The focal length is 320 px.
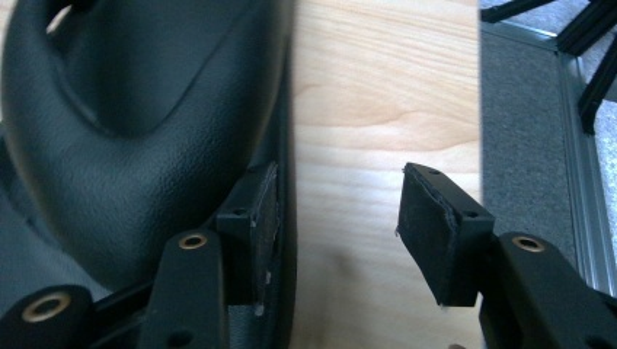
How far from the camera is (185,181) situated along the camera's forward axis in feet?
0.28

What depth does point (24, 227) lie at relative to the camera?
0.11 metres

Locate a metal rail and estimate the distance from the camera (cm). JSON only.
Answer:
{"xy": [575, 181], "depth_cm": 89.8}

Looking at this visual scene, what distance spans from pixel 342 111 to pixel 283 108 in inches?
1.21

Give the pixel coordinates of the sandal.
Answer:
(131, 109)

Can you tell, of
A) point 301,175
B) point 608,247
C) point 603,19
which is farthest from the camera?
point 603,19

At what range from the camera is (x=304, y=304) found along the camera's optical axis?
0.404 ft

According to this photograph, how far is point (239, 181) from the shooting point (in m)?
0.09

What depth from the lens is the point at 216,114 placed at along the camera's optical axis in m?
0.09

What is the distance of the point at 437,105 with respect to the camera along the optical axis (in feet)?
0.57

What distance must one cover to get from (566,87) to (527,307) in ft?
4.36

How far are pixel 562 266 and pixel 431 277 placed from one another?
29 mm

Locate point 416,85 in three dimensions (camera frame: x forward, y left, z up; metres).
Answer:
(0.177, -0.061, 0.050)

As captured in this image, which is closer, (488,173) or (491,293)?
(491,293)

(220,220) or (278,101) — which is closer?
(220,220)

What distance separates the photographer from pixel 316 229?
13.6cm

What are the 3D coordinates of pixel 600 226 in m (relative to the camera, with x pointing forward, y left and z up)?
(0.849, -0.790, -0.141)

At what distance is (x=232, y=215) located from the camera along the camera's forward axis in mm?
71

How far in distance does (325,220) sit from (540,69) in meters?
1.28
